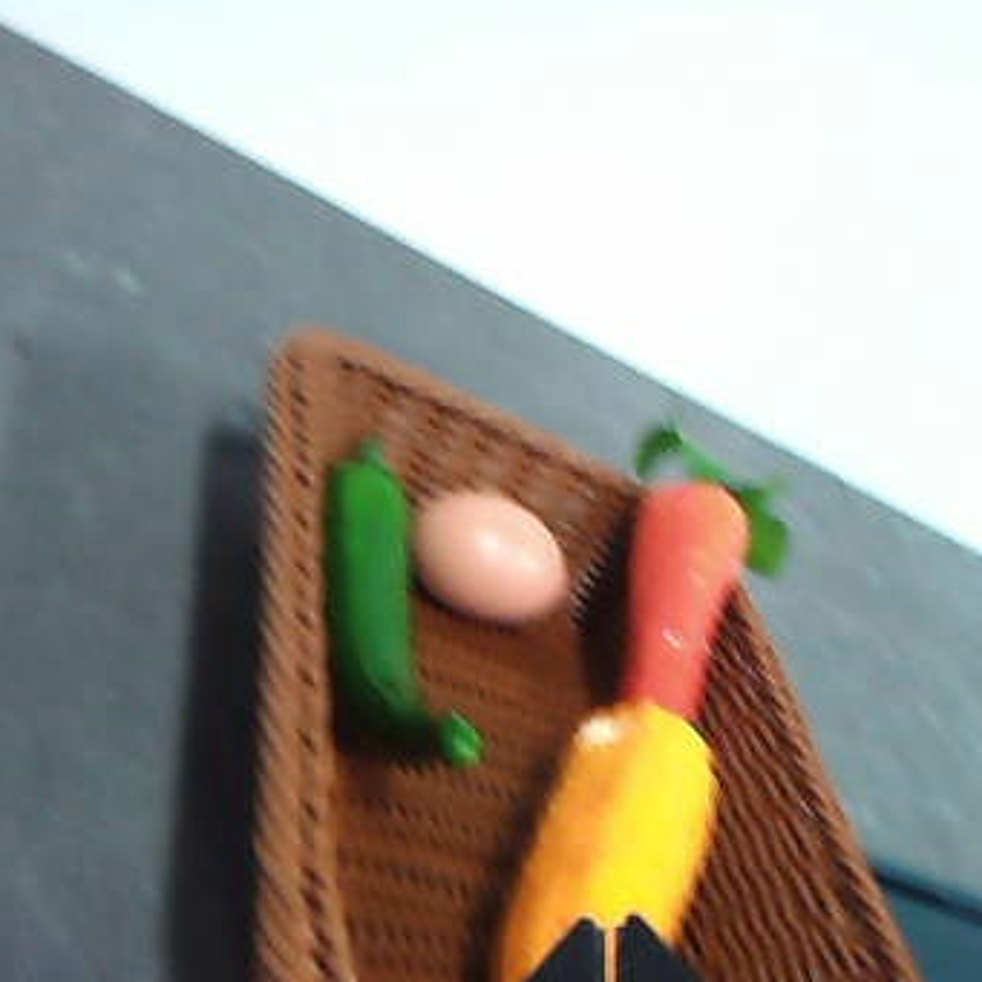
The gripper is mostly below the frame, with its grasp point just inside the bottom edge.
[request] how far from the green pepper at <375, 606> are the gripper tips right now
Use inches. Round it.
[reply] 11 in
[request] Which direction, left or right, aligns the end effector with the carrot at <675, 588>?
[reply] right
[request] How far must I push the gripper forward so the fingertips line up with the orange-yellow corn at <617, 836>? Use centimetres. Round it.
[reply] 20 cm
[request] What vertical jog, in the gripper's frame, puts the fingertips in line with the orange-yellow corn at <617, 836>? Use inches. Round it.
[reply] 4 in down
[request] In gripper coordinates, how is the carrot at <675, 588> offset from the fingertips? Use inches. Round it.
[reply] 1 in right; 3 in down; 13 in forward
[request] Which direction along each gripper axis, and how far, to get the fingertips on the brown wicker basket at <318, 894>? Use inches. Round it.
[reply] 2 in left; 3 in down; 5 in forward
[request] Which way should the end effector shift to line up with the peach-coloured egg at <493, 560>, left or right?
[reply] left
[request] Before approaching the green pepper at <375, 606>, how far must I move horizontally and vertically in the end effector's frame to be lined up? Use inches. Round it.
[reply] 3 in left; 2 in down
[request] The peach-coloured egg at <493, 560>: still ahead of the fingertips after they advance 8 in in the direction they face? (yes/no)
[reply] yes
